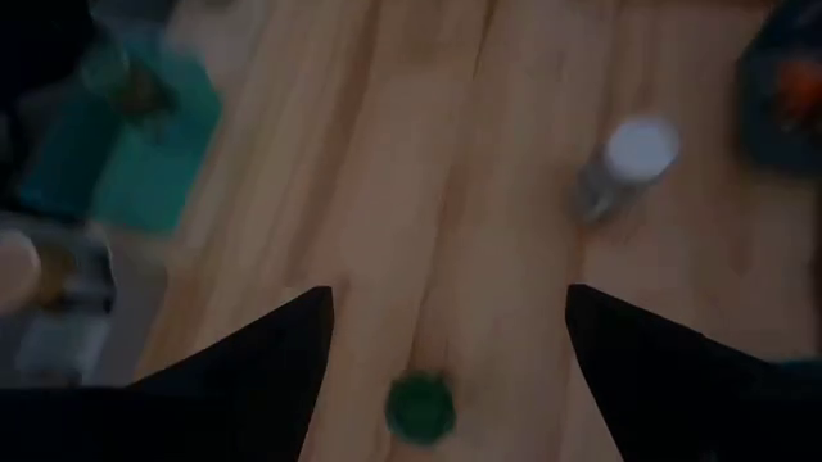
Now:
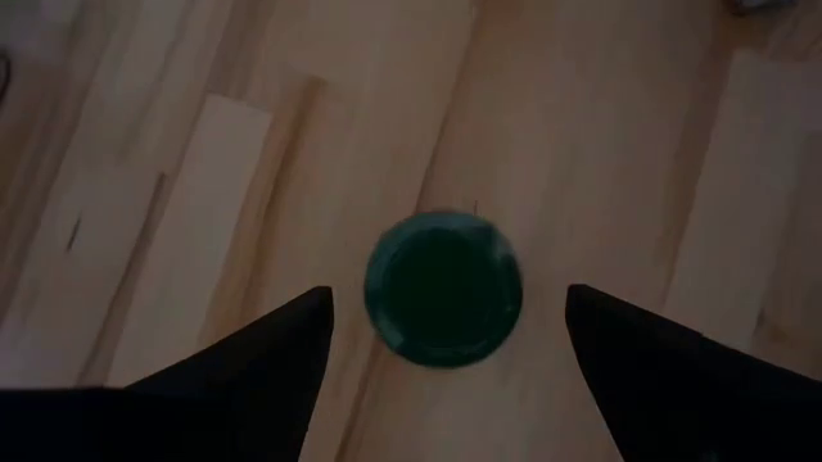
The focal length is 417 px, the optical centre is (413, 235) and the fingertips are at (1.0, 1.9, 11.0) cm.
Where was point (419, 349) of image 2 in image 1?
[411, 438]
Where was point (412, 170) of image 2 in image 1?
[407, 328]
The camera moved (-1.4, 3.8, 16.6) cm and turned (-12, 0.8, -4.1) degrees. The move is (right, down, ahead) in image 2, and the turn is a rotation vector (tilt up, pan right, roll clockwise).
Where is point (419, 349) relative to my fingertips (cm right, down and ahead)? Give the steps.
In image 1: (411, 438)
Lens distortion: small
Without the rotation = (411, 438) rotated by (12, -0.8, 4.1) degrees = (395, 338)
Shift in x = 395 − 419 = -24 px
Pixels from centre = 395 − 413 = -18 px
Depth = (focal length × move right − pixels from centre × move ahead) / shift = (417 × (-1.4) − (-18) × 16.6) / (-24) = (-583.8 − (-298.8)) / (-24) = -285 / (-24) = 11.9 cm
Right of the camera = (x − centre x) × depth / focal length = (419 − 413) × 11.9 / 417 = 0.2 cm
Down from the camera = (y − centre y) × depth / focal length = (349 − 235) × 11.9 / 417 = 3.3 cm
Offset = (right, down, depth) − fingertips = (0.2, 3.3, 11.9) − (1.0, 1.9, 11.0) = (-0.8, 1.4, 0.9) cm
Would closing now pinch that exact spot? maybe
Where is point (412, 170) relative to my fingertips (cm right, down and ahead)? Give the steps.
In image 1: (407, 328)
Lens distortion: small
Without the rotation = (407, 328) rotated by (12, -0.8, 4.1) degrees = (398, 238)
Shift in y = 238 − 170 = 68 px
Pixels from centre = 238 − 235 = 3 px
Depth = (focal length × move down − pixels from centre × move ahead) / shift = (417 × 3.8 − 3 × 16.6) / 68 = (1584.6 − 49.8) / 68 = 1534.8 / 68 = 22.6 cm
Right of the camera = (x − centre x) × depth / focal length = (412 − 413) × 22.6 / 417 = -0.1 cm
Down from the camera = (y − centre y) × depth / focal length = (170 − 235) × 22.6 / 417 = -3.5 cm
Offset = (right, down, depth) − fingertips = (-0.1, -3.5, 22.6) − (1.0, 1.9, 11.0) = (-1.1, -5.4, 11.6) cm
Would closing now pinch that exact spot? no
